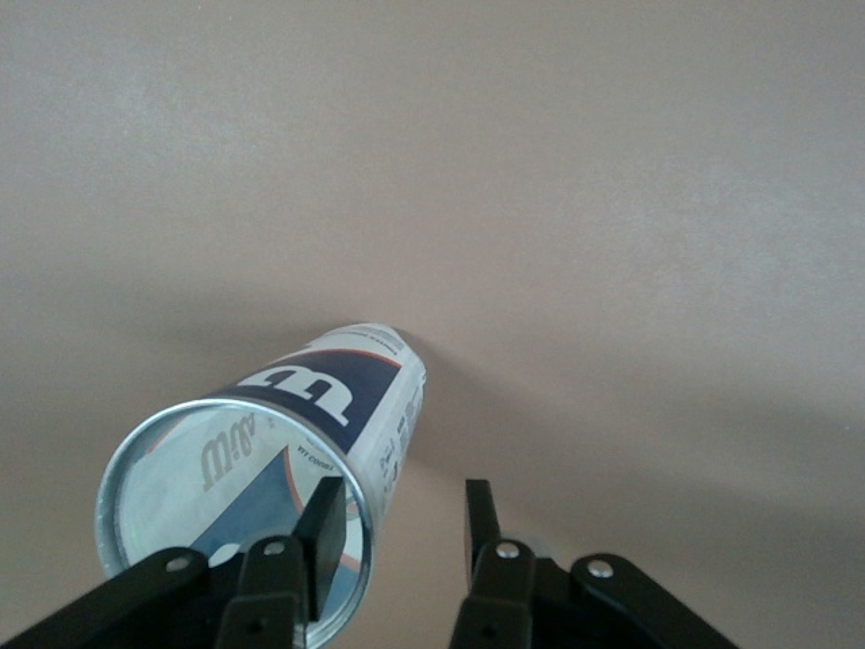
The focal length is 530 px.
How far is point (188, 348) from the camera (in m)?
0.346
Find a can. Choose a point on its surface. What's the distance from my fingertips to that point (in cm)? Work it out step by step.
Where the fingertips would meet: at (403, 528), depth ≈ 16.4 cm
Can: at (220, 472), depth ≈ 19.1 cm
Forward = object depth - fingertip depth = 19.1 - 16.4 = 2.7 cm
Right of the fingertips ≈ -6.9 cm
Down from the fingertips ≈ -1.0 cm
Straight-line distance = √(forward² + right² + down²) = √(2.7² + (-6.9)² + (-1.0)²) = 7.5 cm
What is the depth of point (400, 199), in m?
0.326
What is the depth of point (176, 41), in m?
0.321
